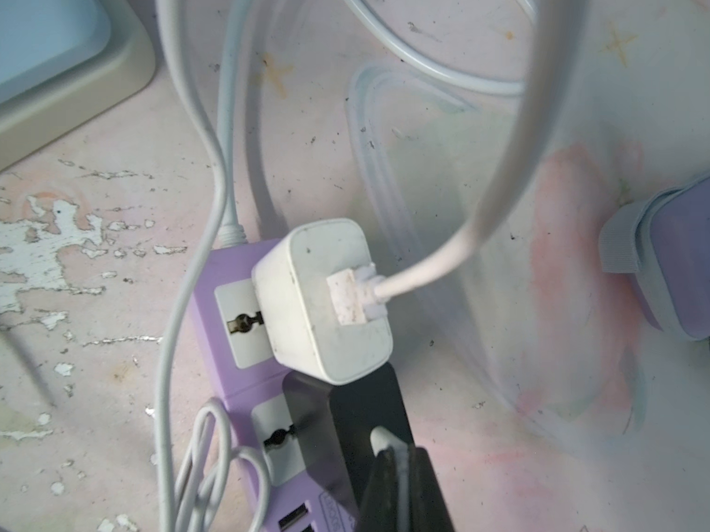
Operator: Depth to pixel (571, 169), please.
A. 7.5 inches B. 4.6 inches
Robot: A
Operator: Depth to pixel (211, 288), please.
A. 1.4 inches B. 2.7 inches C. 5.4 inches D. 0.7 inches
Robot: C
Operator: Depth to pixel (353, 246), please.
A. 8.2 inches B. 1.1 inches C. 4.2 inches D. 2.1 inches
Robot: C
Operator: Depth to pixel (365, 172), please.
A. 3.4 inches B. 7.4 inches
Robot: B
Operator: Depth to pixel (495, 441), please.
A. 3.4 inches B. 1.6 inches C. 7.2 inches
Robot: C
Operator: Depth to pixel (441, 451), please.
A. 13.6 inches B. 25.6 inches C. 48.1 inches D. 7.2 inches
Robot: D
